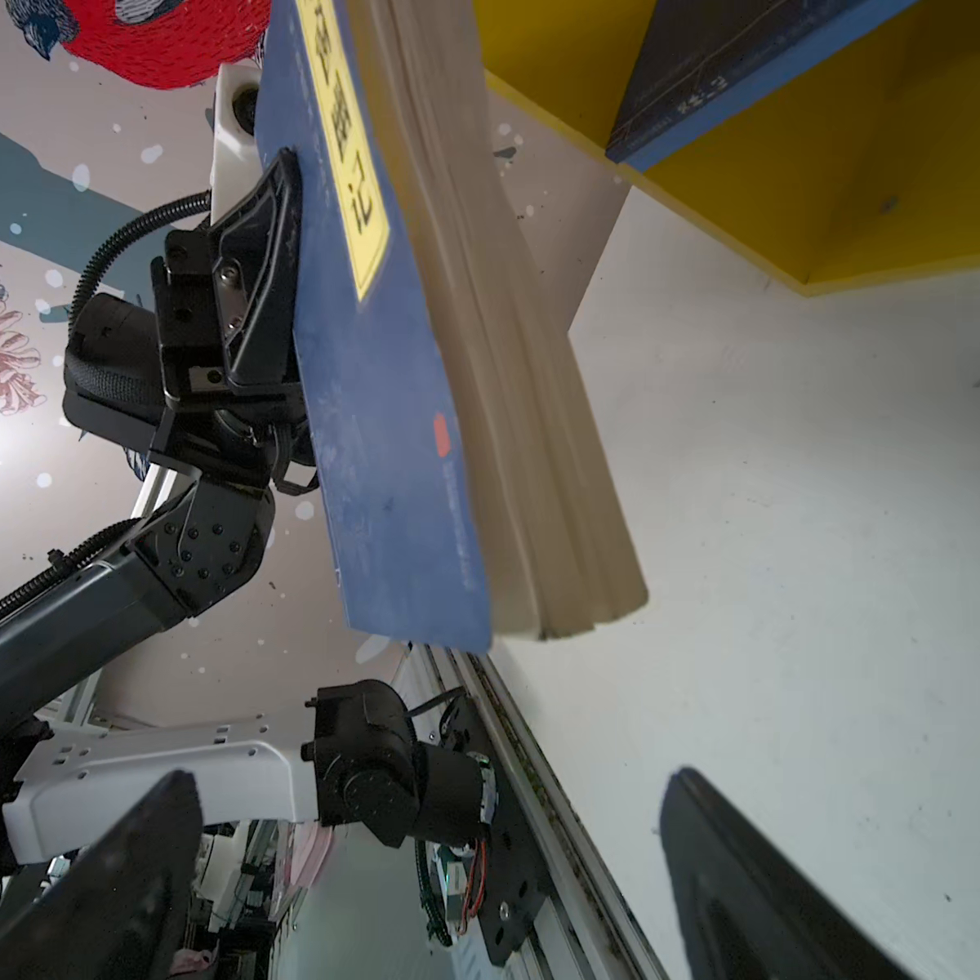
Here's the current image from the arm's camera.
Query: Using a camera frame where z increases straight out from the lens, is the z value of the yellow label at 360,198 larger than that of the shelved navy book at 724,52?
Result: no
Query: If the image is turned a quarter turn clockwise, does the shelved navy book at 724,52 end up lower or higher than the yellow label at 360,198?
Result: lower
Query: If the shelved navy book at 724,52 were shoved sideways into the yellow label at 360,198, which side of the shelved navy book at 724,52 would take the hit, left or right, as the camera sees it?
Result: left
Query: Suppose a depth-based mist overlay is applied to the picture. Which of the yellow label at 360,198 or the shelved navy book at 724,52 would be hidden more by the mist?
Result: the shelved navy book
